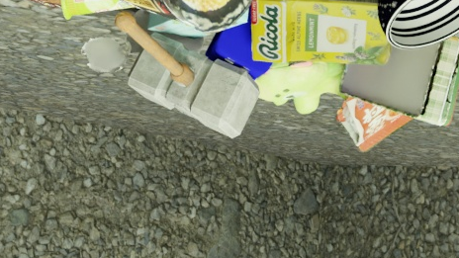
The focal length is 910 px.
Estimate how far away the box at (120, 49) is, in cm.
137.2
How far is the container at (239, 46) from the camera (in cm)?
127.7
